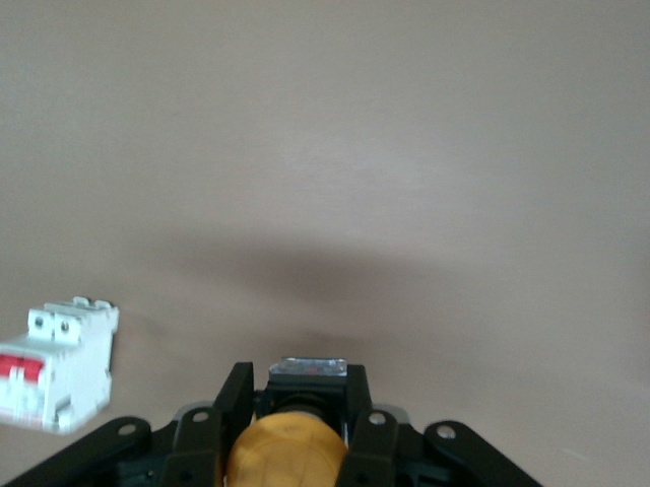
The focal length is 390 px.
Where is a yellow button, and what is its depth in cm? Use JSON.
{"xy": [285, 450], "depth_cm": 11.5}
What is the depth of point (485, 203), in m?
0.273
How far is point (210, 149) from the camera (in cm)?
27.9
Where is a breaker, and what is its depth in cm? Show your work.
Location: (56, 370)
Edge pixels: (48, 431), (62, 303)
Span in the image = sqrt((62 - 48)**2 + (431 - 303)**2) = 129 px
True span ~ 8.1 cm
Depth = focal length * true span / span in the image = 390 * 8.1 / 129 = 24.5 cm
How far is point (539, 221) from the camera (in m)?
0.272
